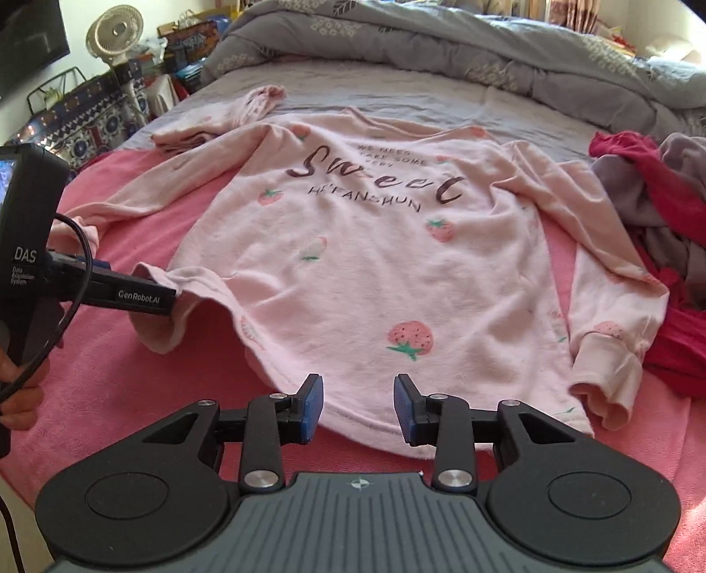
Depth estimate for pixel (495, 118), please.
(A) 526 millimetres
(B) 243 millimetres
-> A
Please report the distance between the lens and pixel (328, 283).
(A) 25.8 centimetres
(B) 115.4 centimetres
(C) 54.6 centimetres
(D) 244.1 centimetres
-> A
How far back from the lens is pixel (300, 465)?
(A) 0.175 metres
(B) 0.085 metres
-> A
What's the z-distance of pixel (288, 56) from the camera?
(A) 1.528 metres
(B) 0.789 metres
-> B
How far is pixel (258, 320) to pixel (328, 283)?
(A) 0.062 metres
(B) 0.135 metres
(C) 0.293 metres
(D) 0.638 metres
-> A
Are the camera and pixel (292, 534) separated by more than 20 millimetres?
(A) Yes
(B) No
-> A
